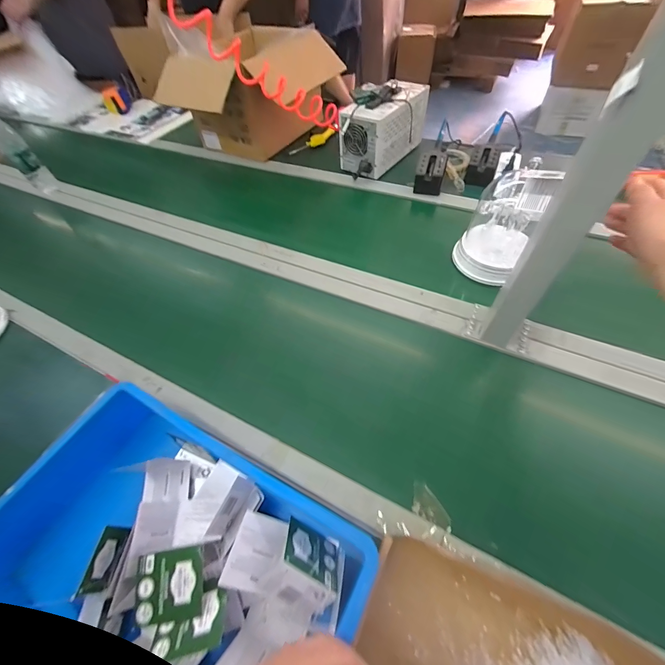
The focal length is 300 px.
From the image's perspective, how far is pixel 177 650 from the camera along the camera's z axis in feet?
0.926

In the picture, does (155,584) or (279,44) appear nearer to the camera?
(155,584)

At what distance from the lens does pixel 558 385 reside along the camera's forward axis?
64.9cm

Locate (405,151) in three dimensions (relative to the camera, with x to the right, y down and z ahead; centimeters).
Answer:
(22.1, -54.2, 91.1)

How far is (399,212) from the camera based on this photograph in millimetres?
1009

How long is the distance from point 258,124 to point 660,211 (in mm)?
943

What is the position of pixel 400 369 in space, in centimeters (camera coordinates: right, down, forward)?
(18.0, 9.7, 79.2)

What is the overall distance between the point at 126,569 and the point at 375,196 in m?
1.048

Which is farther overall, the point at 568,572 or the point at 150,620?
the point at 568,572

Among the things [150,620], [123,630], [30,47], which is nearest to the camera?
[150,620]

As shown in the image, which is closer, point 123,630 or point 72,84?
point 123,630

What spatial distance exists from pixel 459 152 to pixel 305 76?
21.34 inches

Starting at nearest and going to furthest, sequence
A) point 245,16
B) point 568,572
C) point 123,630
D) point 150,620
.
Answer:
point 150,620
point 123,630
point 568,572
point 245,16

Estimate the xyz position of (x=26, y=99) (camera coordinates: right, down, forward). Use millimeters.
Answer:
(-1344, -1025, 1339)

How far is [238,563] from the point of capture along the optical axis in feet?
1.087

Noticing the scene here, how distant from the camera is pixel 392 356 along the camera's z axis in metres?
0.789

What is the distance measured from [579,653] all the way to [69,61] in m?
2.705

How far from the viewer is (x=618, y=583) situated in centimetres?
48.4

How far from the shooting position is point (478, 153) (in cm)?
78.0

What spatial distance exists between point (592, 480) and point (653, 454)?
0.351ft

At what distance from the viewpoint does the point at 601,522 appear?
0.536 meters

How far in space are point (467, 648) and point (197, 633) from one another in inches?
10.66

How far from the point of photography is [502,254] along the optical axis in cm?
58.7
